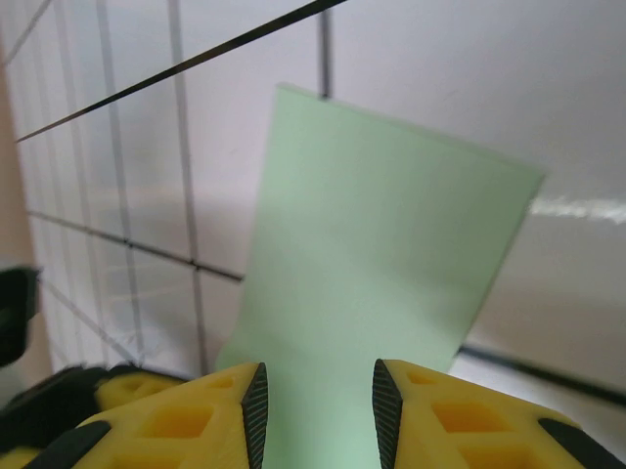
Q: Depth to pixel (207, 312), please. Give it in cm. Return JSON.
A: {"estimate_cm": 20.5}
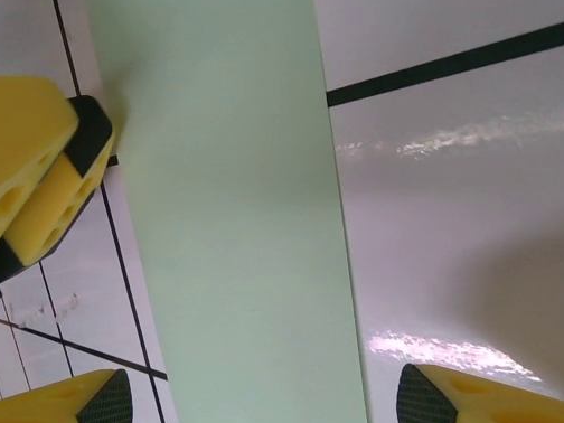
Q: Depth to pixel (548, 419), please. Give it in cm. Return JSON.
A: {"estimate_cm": 6.9}
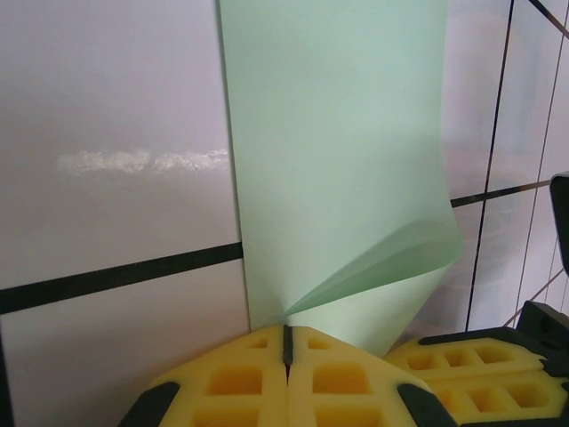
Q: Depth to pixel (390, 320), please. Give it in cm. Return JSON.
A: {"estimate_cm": 13.6}
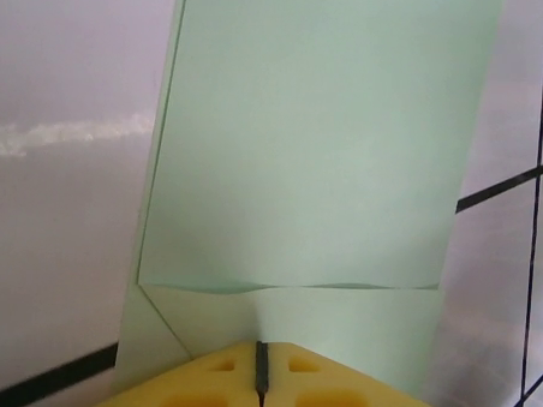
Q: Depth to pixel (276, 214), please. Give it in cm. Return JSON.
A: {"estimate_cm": 9.5}
